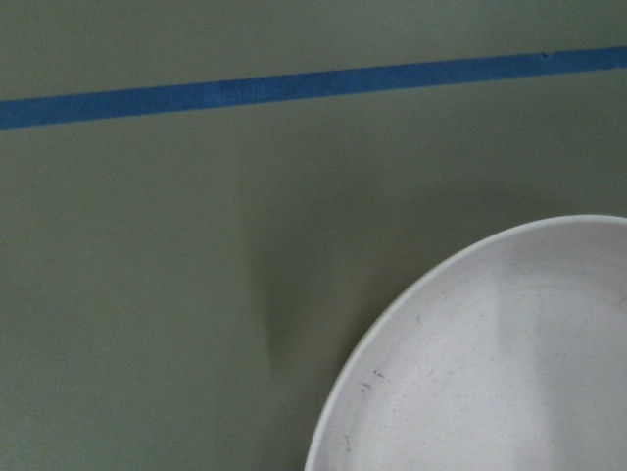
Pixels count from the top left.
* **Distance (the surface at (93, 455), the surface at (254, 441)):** 62 mm
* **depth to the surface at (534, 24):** 201 mm
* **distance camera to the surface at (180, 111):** 176 mm
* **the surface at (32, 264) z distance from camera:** 170 mm
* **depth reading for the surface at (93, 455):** 176 mm
